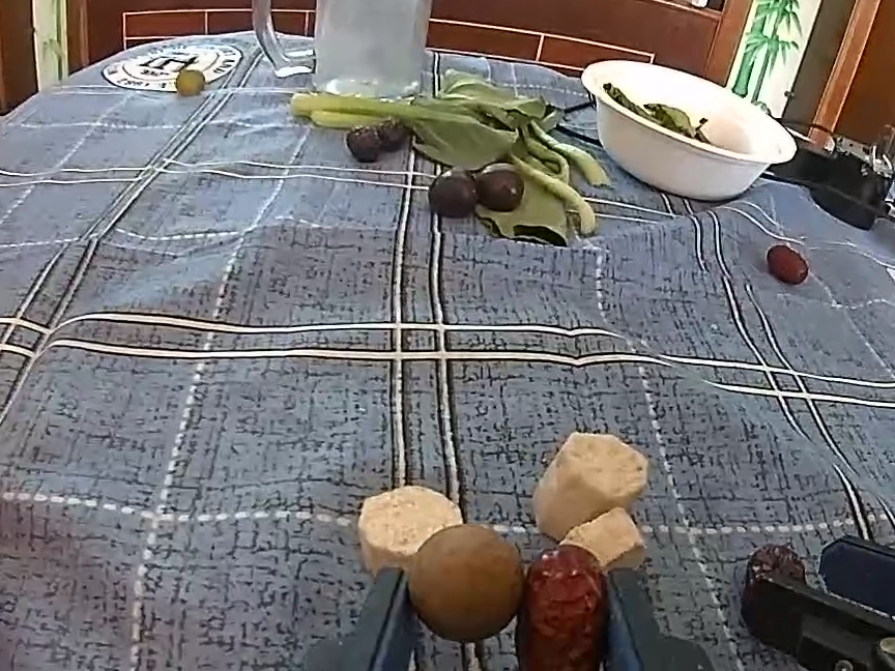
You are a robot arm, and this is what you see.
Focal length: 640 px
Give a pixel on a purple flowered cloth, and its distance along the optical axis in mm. I can't answer that: there isn't a purple flowered cloth in the photo.
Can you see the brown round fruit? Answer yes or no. Yes
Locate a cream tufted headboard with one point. I can't spot any cream tufted headboard.
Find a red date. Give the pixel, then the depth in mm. (561, 639), 106mm
